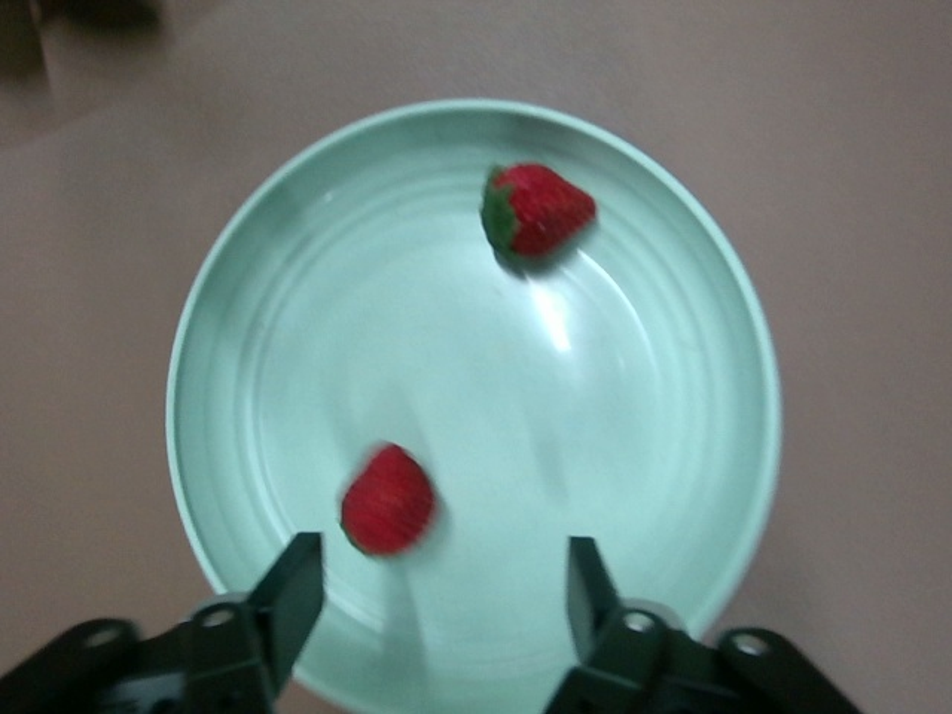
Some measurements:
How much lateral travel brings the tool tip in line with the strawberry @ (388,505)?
1.9 centimeters to the left
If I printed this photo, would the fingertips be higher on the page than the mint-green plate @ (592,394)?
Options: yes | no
no
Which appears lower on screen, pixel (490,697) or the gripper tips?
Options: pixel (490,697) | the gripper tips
pixel (490,697)
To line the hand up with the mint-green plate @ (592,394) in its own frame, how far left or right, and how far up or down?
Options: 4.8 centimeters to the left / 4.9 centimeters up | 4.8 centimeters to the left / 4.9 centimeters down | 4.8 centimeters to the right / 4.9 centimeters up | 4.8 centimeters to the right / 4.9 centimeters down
4.8 centimeters to the right / 4.9 centimeters up
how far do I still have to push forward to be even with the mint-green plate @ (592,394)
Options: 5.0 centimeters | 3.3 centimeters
3.3 centimeters
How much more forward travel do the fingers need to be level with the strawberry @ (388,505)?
2.4 centimeters
